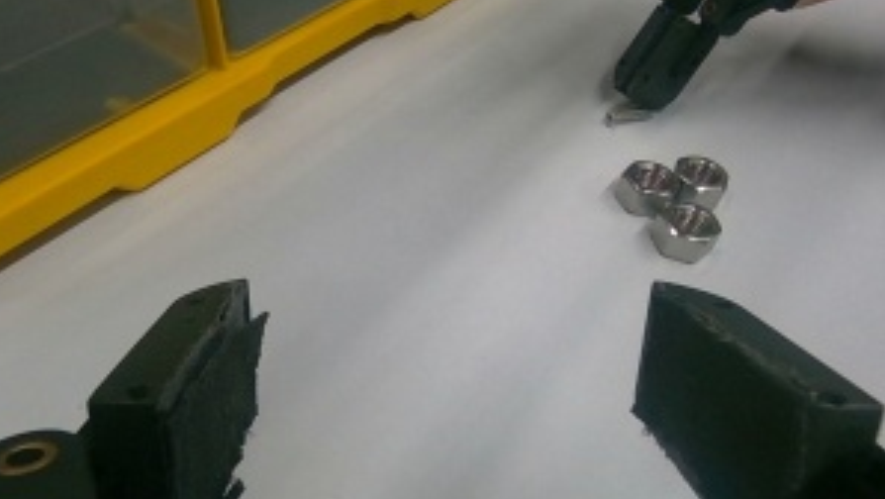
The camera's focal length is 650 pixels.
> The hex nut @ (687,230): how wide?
0.9 inches
